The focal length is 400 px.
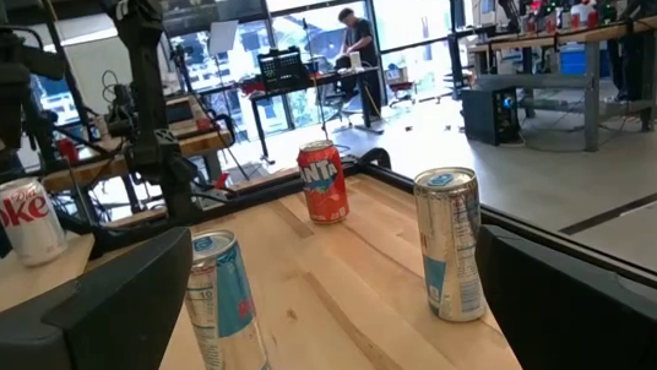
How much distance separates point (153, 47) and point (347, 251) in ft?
1.586

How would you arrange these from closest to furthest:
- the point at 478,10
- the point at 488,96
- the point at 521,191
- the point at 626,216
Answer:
the point at 626,216, the point at 521,191, the point at 488,96, the point at 478,10

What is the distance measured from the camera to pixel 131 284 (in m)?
0.075

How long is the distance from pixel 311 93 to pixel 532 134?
2.129 metres

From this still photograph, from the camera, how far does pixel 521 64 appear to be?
369.8 cm

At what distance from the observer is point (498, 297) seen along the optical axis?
0.098 metres

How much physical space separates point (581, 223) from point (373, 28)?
10.299 ft

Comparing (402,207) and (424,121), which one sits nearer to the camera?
(402,207)

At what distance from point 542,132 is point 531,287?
4008mm

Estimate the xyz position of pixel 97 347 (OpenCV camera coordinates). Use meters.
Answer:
(-0.039, 0.028, 0.065)

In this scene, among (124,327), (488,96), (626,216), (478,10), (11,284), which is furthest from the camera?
(478,10)

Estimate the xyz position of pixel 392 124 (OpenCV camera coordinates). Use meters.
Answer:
(0.681, -0.649, 4.313)

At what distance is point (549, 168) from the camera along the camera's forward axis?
9.339 ft

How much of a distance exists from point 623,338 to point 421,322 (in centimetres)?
33.5

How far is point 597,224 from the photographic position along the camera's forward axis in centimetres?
209.1

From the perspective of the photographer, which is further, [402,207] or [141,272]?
[402,207]

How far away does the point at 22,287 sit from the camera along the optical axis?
49.3cm

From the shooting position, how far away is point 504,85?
328.2 centimetres

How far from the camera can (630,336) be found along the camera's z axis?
0.064m

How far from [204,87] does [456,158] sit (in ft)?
8.173

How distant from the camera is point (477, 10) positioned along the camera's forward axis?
393.9cm

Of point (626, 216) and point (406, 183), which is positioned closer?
point (406, 183)

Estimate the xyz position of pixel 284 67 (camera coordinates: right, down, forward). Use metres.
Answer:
(-0.410, -1.090, 3.689)
